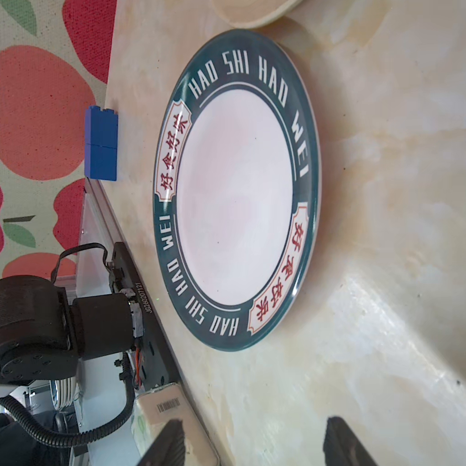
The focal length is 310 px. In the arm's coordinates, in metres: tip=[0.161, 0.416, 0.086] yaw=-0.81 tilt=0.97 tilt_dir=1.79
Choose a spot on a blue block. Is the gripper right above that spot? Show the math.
Blue block: pixel (101, 120)
Going straight down, the gripper lands at: (367, 377)
Error right in the picture: about -0.339 m
Error up in the picture: about 0.205 m
Picture right, in the arm's axes = (cos(yaw), sin(yaw)) = (cos(-0.81), sin(-0.81)) = (0.689, -0.724)
Picture up, in the arm's axes = (-sin(yaw), cos(yaw)) = (0.724, 0.689)
Move = error right * picture right + error up * picture up = -0.339 * (0.689, -0.724) + 0.205 * (0.724, 0.689) = (-0.085, 0.387) m
Goal = tip + move = (0.161, 0.416) + (-0.085, 0.387) = (0.076, 0.803) m
Distance to move = sqrt((-0.085)^2 + 0.387^2) = 0.396 m
Lined up (within 0.02 m)? 0.396 >= 0.02, so no
